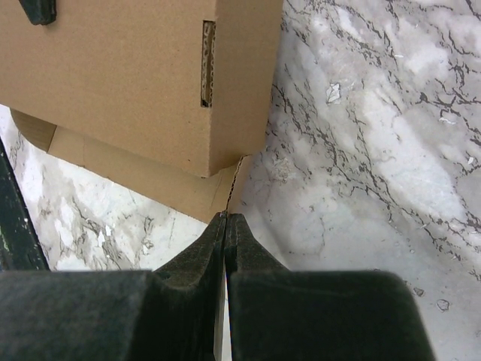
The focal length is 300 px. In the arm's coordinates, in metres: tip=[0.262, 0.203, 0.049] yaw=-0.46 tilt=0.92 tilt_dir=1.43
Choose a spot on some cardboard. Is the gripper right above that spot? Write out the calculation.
Cardboard: pixel (164, 80)
Spot straight below the gripper: (252, 209)
Offset right in the picture ~ -0.013 m
Offset up in the picture ~ 0.060 m
Picture right, in the arm's axes = (cos(yaw), sin(yaw)) = (cos(-0.46), sin(-0.46)) = (0.896, -0.444)
Picture up, in the arm's axes = (-sin(yaw), cos(yaw)) = (0.444, 0.896)
Move = offset right * picture right + offset up * picture up = -0.013 * (0.896, -0.444) + 0.060 * (0.444, 0.896) = (0.015, 0.060) m
Goal = tip + move = (0.262, 0.203) + (0.015, 0.060) = (0.277, 0.263) m
Distance to move = sqrt(0.015**2 + 0.060**2) = 0.062 m
Lined up (within 0.02 m)? 0.062 >= 0.02, so no
